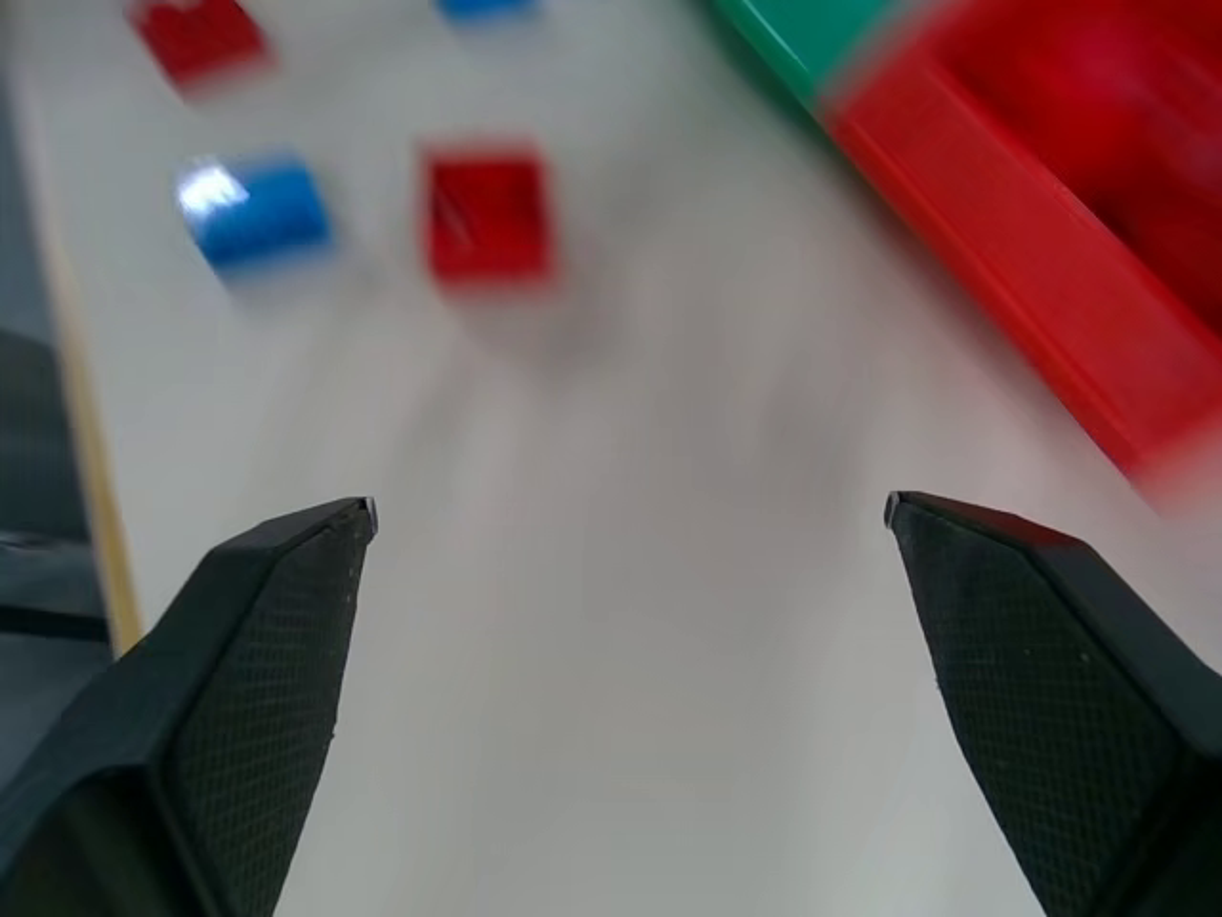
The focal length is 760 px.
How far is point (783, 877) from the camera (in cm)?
13.1
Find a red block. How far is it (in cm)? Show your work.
Position in the image: (485, 220)
Endpoints: (489, 149), (489, 281)
Size in pixels = 281 - 149 = 132 px
True size: about 3.7 cm
Distance = focal length * true size / size in pixels = 760 * 3.7 / 132 = 21.3 cm
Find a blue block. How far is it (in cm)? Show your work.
Position in the image: (252, 211)
Endpoints: (187, 221), (315, 190)
Size in pixels = sqrt((315 - 187)^2 + (221 - 190)^2) = 132 px
True size: about 3.4 cm
Distance = focal length * true size / size in pixels = 760 * 3.4 / 132 = 19.6 cm
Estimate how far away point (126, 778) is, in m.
0.053
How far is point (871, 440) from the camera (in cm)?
18.2
